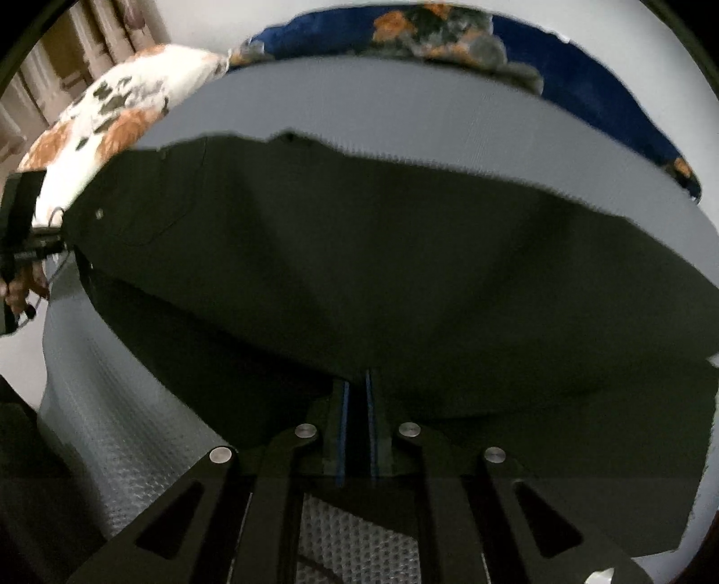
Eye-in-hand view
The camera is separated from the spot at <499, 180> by 6.3 inches.
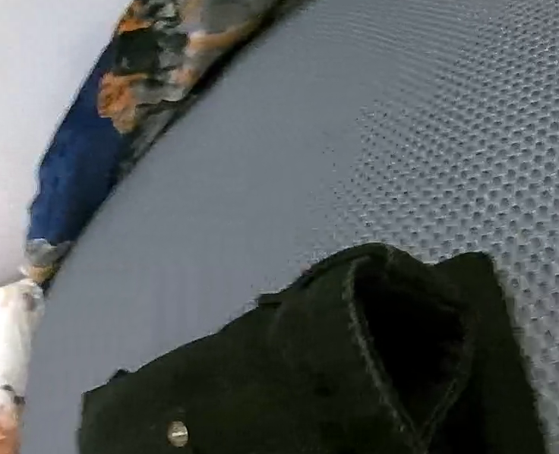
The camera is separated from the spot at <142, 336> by 12.7 inches.
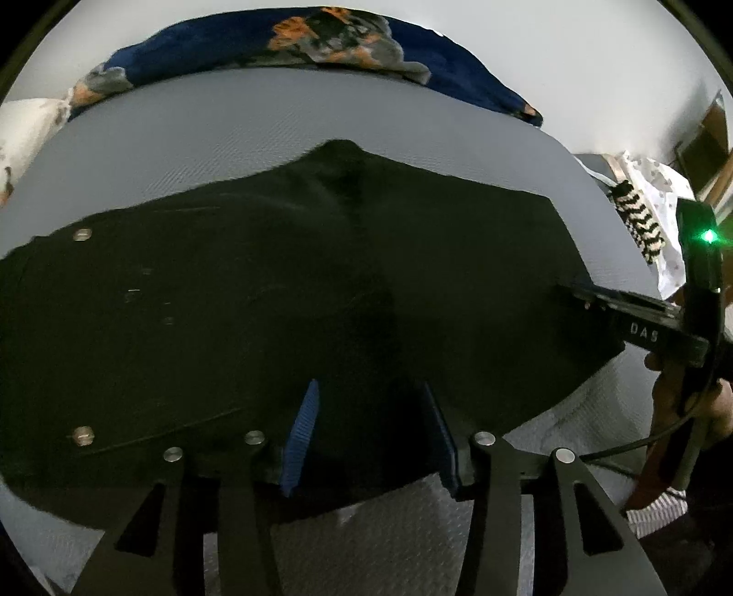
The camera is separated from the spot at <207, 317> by 5.0 inches.
